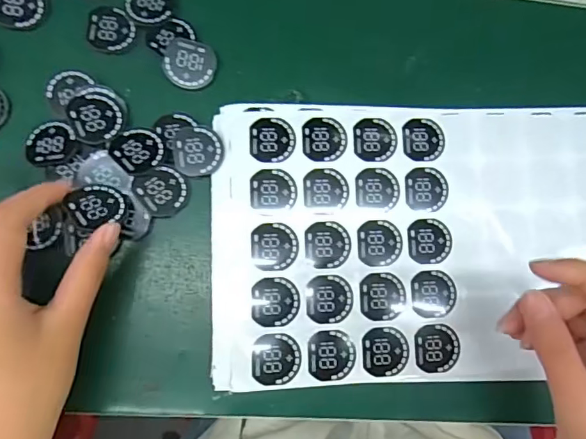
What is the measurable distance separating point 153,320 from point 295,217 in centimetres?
10.5

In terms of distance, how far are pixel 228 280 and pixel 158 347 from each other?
0.187ft

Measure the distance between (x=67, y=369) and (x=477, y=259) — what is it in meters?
0.242

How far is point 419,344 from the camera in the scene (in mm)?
292

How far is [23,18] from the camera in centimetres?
33.6

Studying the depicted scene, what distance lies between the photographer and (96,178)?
12.42 inches

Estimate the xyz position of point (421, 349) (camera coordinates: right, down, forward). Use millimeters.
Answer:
(80, 81, 291)

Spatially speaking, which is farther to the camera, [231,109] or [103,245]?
[231,109]

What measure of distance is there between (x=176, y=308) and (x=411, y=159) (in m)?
0.174

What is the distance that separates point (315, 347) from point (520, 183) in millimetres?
175

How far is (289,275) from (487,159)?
15.3 centimetres

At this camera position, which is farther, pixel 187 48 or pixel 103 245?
pixel 187 48

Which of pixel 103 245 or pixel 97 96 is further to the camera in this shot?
pixel 97 96

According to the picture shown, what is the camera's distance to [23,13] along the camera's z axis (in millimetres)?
336

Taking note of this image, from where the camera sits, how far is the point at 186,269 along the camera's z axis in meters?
0.312

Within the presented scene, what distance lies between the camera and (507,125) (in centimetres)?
31.3

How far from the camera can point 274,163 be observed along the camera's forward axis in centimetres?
31.2

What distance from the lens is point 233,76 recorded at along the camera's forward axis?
332mm

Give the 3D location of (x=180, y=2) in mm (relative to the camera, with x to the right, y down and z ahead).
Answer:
(-72, -143, 338)

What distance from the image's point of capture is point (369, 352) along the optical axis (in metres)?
0.293

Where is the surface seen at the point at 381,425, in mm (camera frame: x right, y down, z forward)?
(77, 177, 408)
